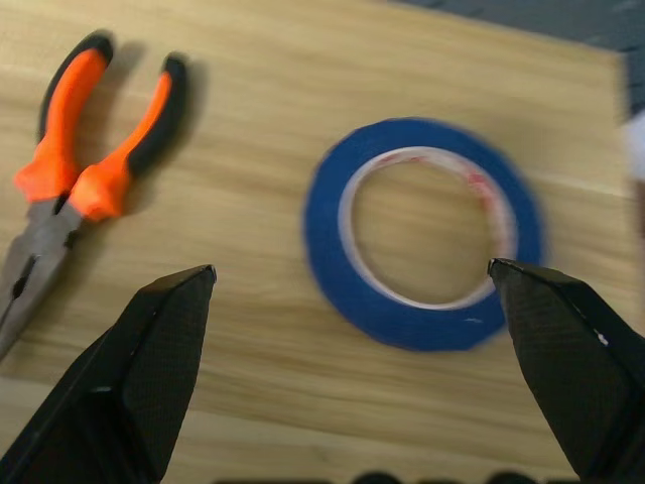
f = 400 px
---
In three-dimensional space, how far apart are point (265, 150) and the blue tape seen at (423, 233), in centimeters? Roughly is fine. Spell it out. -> Eight centimetres.
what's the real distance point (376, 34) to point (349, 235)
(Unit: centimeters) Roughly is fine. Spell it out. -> Twelve centimetres.
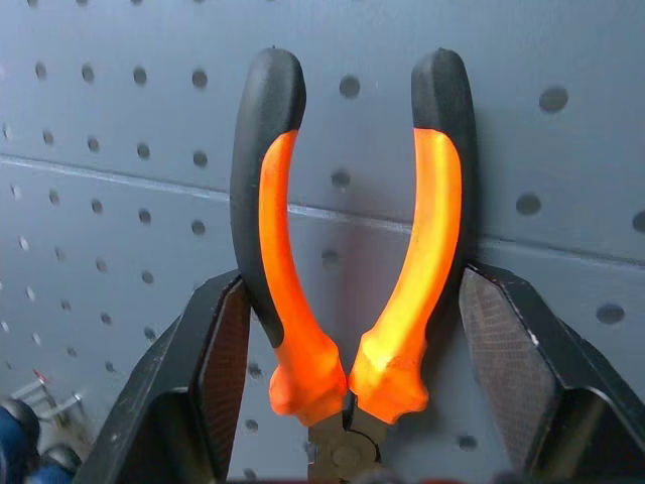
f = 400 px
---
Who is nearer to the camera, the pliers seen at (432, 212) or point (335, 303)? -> The pliers seen at (432, 212).
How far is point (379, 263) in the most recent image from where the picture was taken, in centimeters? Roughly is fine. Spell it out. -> Twelve centimetres.
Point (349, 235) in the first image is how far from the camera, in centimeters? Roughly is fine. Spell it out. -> Eighteen centimetres.
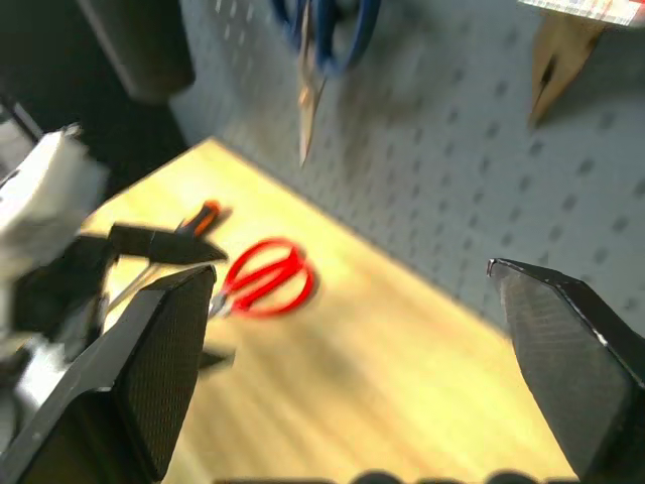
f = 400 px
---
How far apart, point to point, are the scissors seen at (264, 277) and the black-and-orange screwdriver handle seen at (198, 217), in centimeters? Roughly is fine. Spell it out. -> Eleven centimetres.
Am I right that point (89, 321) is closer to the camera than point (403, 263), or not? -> Yes.
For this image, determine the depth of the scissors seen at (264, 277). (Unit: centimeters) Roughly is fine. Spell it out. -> Forty centimetres.
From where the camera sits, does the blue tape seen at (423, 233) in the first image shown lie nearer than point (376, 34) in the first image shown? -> Yes.
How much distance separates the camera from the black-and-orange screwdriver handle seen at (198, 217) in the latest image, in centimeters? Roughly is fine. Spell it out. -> Forty-five centimetres.
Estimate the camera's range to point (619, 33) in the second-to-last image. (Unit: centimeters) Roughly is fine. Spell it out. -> Nine centimetres.
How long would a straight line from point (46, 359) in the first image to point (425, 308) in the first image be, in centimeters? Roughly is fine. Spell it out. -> Fifteen centimetres.
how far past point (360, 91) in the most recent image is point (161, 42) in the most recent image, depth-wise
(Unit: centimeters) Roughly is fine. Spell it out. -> Four centimetres.
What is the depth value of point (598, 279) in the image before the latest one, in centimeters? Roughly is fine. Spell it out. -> Ten centimetres.
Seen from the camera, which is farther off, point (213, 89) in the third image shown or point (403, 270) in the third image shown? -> Point (213, 89) in the third image shown.
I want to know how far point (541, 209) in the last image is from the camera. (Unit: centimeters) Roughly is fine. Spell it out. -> Twenty-two centimetres.
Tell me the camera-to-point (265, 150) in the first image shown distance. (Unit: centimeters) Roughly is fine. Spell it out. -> Nineteen centimetres.
